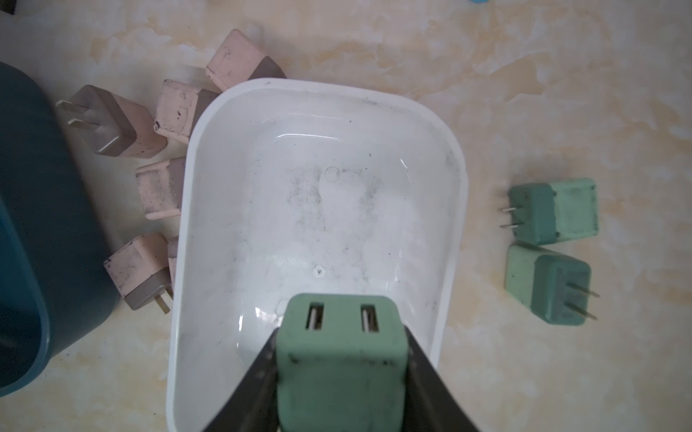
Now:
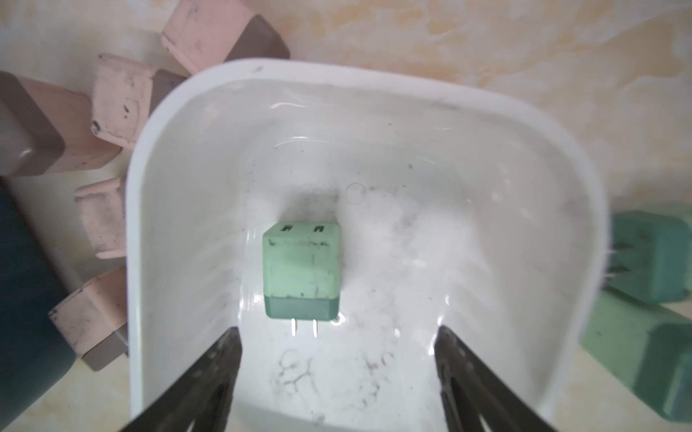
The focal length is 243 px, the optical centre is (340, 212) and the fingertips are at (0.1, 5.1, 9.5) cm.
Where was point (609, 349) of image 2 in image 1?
[518, 285]
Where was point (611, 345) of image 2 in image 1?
[519, 281]
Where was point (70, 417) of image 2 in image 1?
[99, 368]
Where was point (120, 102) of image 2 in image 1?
[175, 109]
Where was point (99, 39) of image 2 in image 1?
[159, 71]
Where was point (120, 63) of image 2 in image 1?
[178, 84]
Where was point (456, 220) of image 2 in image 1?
[404, 193]
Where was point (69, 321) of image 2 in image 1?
[118, 268]
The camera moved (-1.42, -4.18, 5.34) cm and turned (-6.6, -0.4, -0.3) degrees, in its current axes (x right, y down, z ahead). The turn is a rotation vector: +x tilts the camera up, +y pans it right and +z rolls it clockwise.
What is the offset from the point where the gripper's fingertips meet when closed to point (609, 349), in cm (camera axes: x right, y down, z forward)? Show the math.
Match in image 1: (518, 285)
Lens distortion: small
With the camera's turn undone = (518, 285) rotated by (6.6, 0.4, 0.3) degrees = (515, 257)
Disparity in x = 515 − 609 = -94 px
Pixels from centre = 515 − 340 = 175 px
Depth = (focal length × move right − pixels from centre × move ahead) / disparity = (243 × (-1.42) − 175 × 5.34) / (-94) = (-345.06 − 934.5) / (-94) = -1279.56 / (-94) = 13.6 cm
Right of the camera ≈ 15.1 cm
Down from the camera ≈ 7.2 cm
From the fingertips = (right, down, depth) − fingertips = (15.1, 7.2, 13.6) − (0.1, 5.1, 9.5) = (15.0, 2.1, 4.1) cm
Between the fingers? no
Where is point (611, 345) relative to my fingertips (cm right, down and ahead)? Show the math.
Match in image 1: (519, 281)
Lens distortion: small
With the camera's turn undone = (519, 281) rotated by (6.6, 0.4, 0.3) degrees = (517, 253)
Disparity in x = 517 − 611 = -94 px
Pixels from centre = 517 − 340 = 177 px
Depth = (focal length × move right − pixels from centre × move ahead) / disparity = (243 × (-1.42) − 177 × 5.34) / (-94) = (-345.06 − 945.18) / (-94) = -1290.24 / (-94) = 13.7 cm
Right of the camera ≈ 15.4 cm
Down from the camera ≈ 7.1 cm
From the fingertips = (right, down, depth) − fingertips = (15.4, 7.1, 13.7) − (0.1, 5.1, 9.5) = (15.3, 2.0, 4.2) cm
Between the fingers? no
